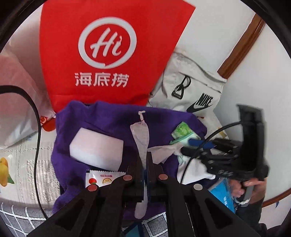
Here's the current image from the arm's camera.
Does the surface at 110,175 lie farther from the camera than the purple towel at 109,118? no
Under 0.2 m from the camera, the grey Nike bag at 191,86? no
How far does the surface at 54,159 lie from the point of view of this shot, in meters? Round it. From the viewpoint of this photo, the surface at 54,159 is 0.12 m away.
What's the spatial distance between the surface at 179,72 and the fruit-print sachet at 102,178, in meters? Round it. Taking depth into account, the surface at 179,72 and the fruit-print sachet at 102,178 are 0.27 m apart.
which one closer to camera, the fruit-print sachet at 102,178 or the surface at 144,92? Weighing the fruit-print sachet at 102,178 against the surface at 144,92 for camera distance, the nearer is the fruit-print sachet at 102,178.
For this image, determine the depth of the thin pale lilac stocking at 141,135. (in meters) Round it. Seen from the camera, the thin pale lilac stocking at 141,135 lies at a depth of 0.14 m.
